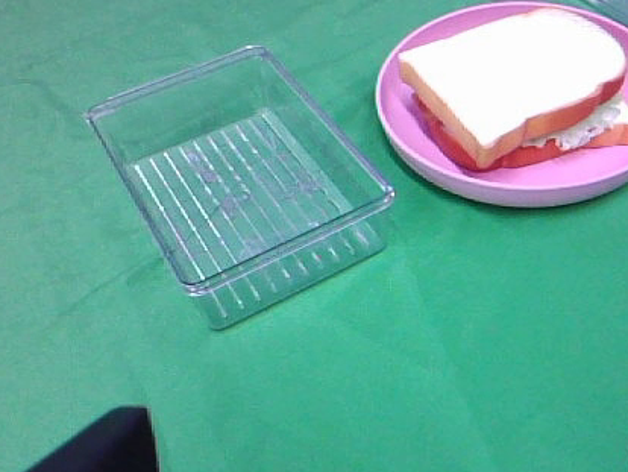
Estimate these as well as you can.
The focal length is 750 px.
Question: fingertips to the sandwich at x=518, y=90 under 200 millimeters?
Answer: nope

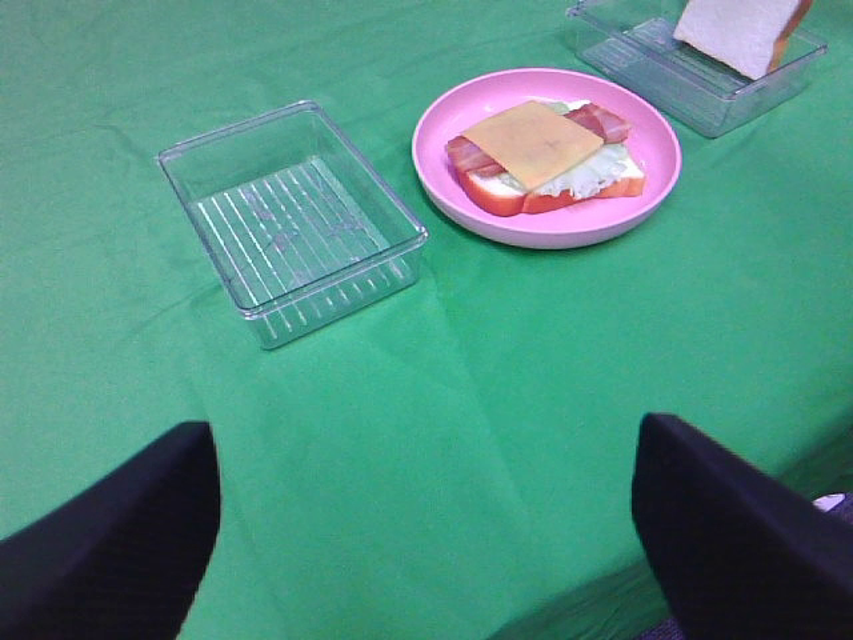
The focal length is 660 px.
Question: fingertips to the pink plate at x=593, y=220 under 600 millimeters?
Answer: yep

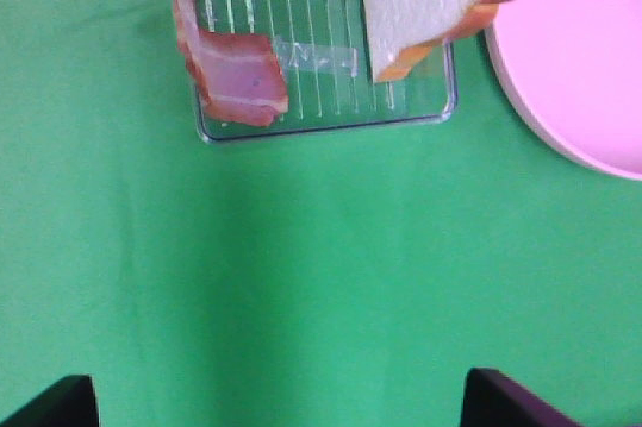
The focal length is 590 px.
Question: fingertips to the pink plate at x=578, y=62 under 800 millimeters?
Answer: yep

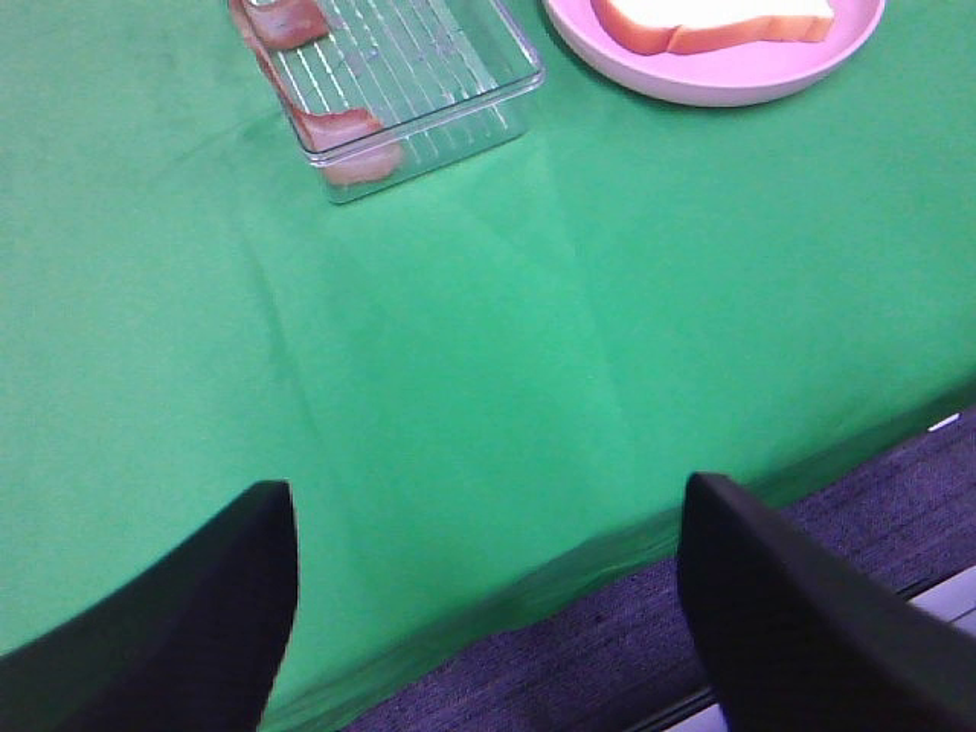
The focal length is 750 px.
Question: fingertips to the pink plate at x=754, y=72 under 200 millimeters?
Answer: nope

